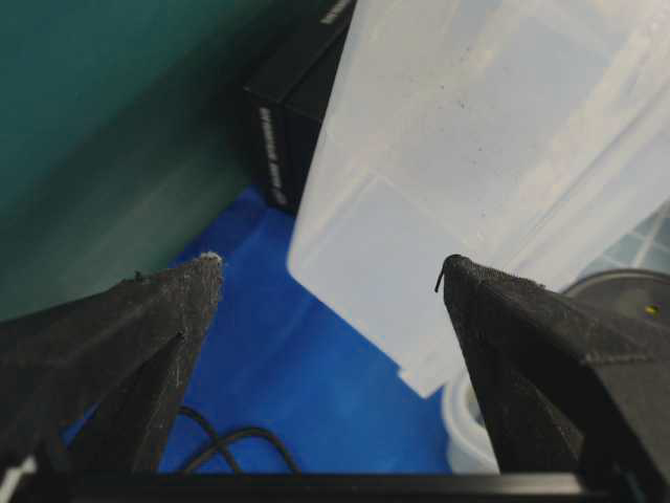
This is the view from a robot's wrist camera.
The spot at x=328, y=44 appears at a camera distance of 31.8 centimetres.
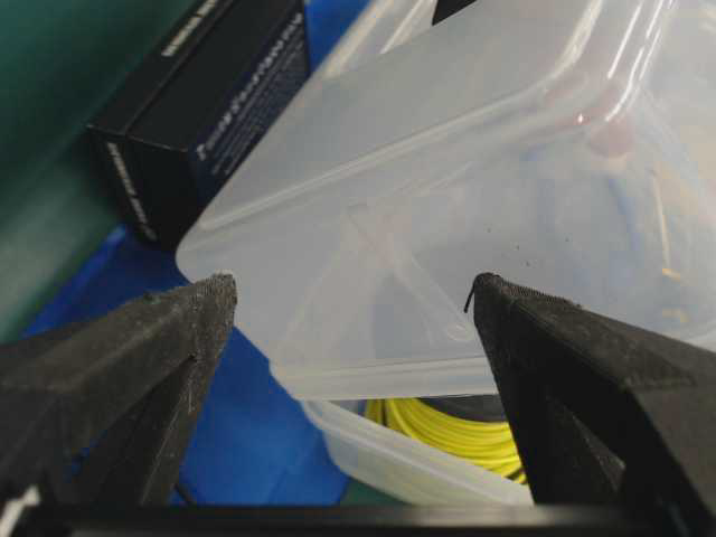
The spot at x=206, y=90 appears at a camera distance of 34.6 centimetres.
